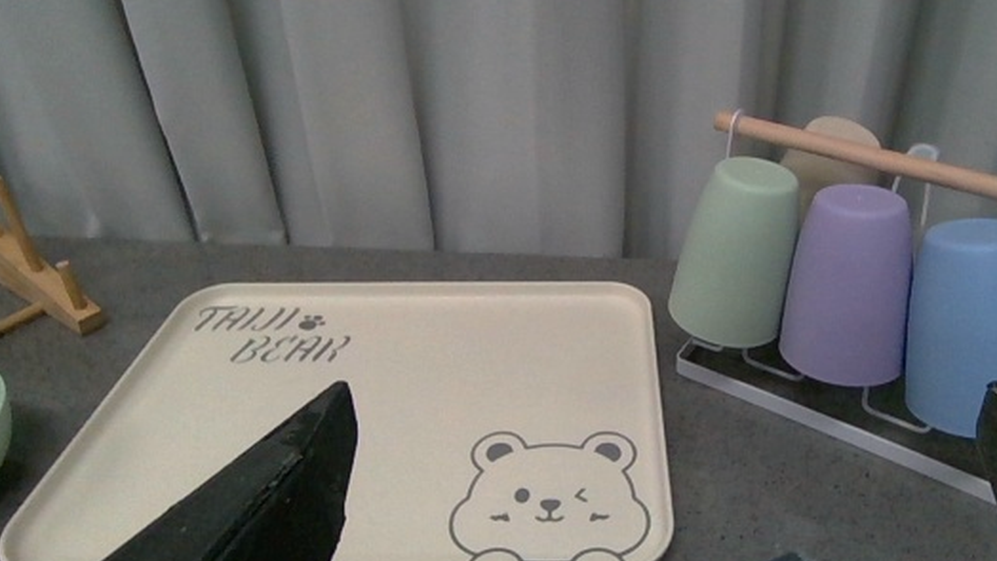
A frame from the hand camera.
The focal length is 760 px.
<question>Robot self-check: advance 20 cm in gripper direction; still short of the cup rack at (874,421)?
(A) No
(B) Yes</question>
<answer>B</answer>
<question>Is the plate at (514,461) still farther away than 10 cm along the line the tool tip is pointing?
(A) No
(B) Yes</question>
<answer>B</answer>
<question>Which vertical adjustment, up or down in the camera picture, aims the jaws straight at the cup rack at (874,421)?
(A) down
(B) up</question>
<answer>A</answer>
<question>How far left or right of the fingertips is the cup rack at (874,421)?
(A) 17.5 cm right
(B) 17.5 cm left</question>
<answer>A</answer>
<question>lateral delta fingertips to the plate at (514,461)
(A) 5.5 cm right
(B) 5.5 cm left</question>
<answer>B</answer>
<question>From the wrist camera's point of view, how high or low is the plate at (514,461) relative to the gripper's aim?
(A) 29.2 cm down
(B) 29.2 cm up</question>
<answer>A</answer>
